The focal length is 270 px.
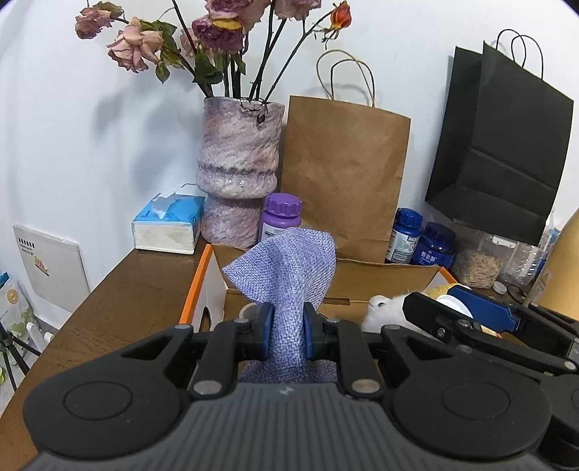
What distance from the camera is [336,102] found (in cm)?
37.6

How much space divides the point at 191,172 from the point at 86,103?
0.34 meters

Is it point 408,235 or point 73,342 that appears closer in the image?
point 73,342

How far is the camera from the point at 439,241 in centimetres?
46.4

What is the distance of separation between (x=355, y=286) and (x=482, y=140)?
1.045 feet

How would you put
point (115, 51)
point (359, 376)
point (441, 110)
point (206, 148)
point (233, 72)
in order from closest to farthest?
point (359, 376)
point (115, 51)
point (233, 72)
point (206, 148)
point (441, 110)

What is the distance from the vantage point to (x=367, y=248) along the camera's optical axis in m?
0.46

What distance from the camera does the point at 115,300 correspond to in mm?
290

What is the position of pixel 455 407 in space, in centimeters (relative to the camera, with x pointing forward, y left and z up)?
(4.4, -3.8, -3.7)

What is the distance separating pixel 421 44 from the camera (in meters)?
0.36

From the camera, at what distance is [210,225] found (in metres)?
0.44

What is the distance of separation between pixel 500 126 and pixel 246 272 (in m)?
0.46

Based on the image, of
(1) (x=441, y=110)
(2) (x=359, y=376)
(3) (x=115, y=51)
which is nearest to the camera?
(2) (x=359, y=376)

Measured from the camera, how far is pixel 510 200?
14.16 inches

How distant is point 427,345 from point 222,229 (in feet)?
1.27

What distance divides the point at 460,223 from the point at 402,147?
0.16 metres

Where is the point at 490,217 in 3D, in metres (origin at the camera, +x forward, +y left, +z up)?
(0.376, -0.356, 0.043)

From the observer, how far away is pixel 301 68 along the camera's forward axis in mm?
406

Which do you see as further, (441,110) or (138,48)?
(441,110)

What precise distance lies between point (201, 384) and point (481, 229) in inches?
19.30

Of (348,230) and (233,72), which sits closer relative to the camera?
(233,72)

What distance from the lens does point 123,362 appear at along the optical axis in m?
0.06

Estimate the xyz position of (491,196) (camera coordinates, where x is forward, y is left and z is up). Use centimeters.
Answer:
(36.3, -35.0, 7.9)
